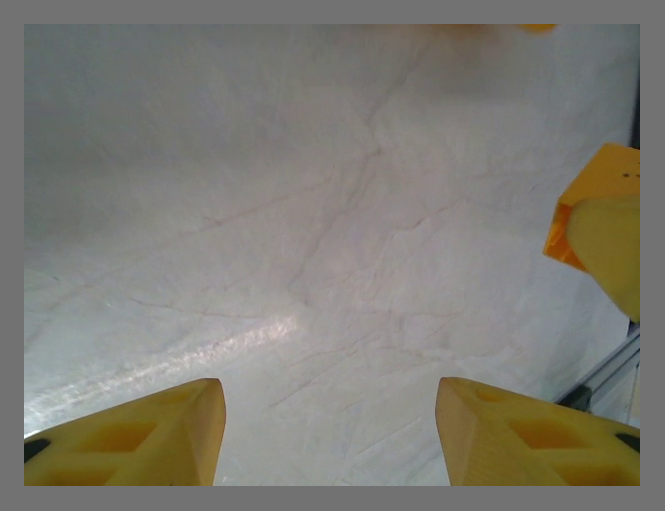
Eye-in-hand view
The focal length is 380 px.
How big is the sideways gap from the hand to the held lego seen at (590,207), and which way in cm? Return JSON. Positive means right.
{"right_cm": 8.6}
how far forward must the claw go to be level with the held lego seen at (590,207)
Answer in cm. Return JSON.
{"value_cm": 4.9}
